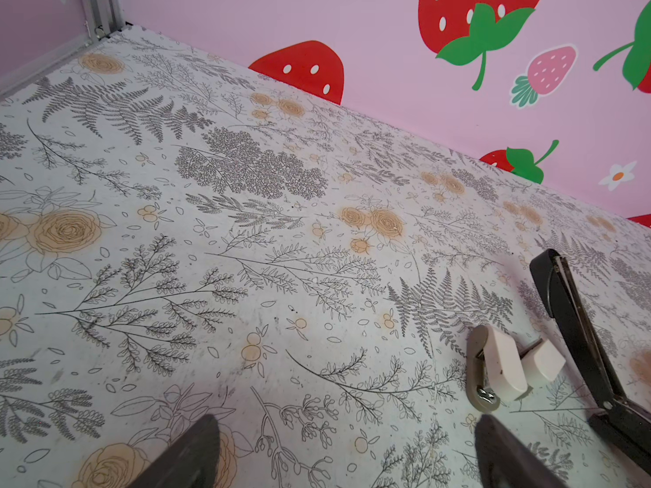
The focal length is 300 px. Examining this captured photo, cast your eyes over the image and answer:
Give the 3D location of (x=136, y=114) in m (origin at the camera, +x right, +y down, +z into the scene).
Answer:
(-0.194, -0.125, 0.333)

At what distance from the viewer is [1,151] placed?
259mm

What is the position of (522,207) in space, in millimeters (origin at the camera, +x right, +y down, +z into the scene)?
(328, -56, 466)

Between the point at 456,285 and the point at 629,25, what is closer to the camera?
the point at 456,285

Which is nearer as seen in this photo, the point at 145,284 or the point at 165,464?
the point at 165,464

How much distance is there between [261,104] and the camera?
1.379ft

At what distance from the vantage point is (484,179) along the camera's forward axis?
0.484 metres

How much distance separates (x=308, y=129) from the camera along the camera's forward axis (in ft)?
1.369

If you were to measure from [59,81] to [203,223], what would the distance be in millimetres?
221

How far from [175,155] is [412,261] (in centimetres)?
26.0

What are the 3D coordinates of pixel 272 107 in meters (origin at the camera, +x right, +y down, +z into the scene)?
(-0.070, -0.173, 0.424)

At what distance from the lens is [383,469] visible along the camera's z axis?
0.182m

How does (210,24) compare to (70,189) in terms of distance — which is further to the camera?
(210,24)

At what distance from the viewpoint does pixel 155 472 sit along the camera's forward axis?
7.1 cm

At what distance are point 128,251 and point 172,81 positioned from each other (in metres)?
0.250

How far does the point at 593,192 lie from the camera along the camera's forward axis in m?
0.586

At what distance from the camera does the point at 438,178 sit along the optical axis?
17.36 inches

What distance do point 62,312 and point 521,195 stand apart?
0.599 meters

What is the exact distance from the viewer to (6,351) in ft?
0.577

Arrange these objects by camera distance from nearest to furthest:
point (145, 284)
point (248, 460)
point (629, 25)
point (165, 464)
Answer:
point (165, 464) → point (248, 460) → point (145, 284) → point (629, 25)

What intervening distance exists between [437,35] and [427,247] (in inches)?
12.78

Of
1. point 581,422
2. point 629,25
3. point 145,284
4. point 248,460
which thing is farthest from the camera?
point 629,25

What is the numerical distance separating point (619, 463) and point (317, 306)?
29.2 centimetres
